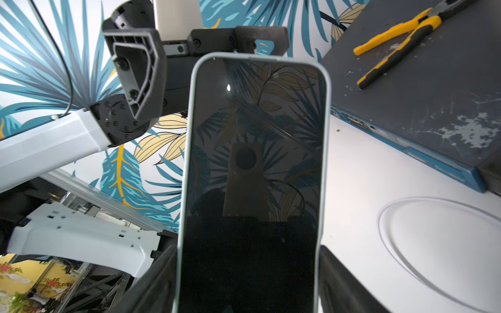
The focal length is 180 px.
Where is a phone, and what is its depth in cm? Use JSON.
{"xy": [251, 221], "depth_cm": 9.1}
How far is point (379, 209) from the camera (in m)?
0.237
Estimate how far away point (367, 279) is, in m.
0.205
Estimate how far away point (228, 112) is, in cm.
9.2
